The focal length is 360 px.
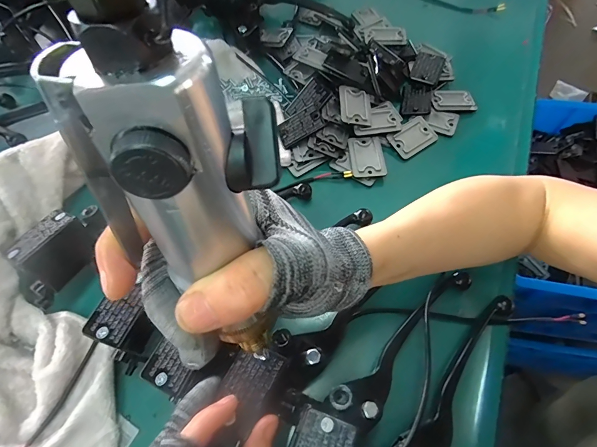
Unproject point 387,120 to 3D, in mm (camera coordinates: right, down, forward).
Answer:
(101, -116, 395)

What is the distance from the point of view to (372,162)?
37.7 cm

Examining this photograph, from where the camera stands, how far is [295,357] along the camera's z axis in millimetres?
266

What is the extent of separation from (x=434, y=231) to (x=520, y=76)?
0.336 meters

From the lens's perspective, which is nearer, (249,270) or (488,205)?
(249,270)

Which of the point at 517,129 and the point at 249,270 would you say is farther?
the point at 517,129

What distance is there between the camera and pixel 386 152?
396 millimetres

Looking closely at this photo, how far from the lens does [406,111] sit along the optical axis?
41.4 centimetres

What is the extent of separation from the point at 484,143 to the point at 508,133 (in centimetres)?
3.0

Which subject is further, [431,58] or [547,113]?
[547,113]

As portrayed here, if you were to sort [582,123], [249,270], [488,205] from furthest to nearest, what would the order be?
[582,123]
[488,205]
[249,270]

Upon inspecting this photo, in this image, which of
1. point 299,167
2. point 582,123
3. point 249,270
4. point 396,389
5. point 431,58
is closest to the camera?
point 249,270

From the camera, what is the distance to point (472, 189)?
25.9 centimetres

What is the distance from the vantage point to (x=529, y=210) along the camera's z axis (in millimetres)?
256

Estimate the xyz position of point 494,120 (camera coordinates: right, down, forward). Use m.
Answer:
(0.229, -0.120, 0.405)

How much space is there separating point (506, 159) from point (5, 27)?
59.2 centimetres

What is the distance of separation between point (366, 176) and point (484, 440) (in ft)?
0.813

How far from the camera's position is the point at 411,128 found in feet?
1.315

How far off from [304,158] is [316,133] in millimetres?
30

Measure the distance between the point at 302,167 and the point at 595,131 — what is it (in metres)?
0.619

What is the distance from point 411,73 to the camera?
1.429 ft

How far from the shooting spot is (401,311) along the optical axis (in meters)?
0.311

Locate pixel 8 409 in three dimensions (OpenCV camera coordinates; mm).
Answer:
(-223, 144, 289)
